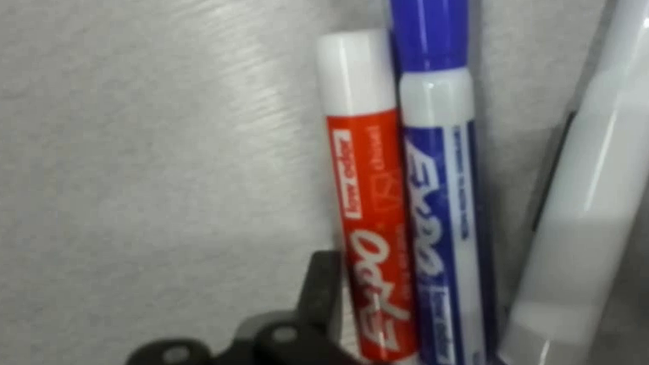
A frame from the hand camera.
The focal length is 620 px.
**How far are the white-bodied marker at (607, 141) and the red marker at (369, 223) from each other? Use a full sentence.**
The distance from the white-bodied marker at (607, 141) to the red marker at (369, 223) is 0.057 m.

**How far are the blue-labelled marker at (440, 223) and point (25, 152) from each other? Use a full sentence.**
The distance from the blue-labelled marker at (440, 223) to point (25, 152) is 0.119 m.

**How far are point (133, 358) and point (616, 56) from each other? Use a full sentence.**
The distance from point (133, 358) to point (616, 56) is 0.114 m.

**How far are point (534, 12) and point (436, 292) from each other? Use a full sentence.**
The distance from point (534, 12) to point (436, 292) is 0.071 m.

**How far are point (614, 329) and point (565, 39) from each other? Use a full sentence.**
The distance from point (614, 329) to point (565, 39) is 0.079 m.

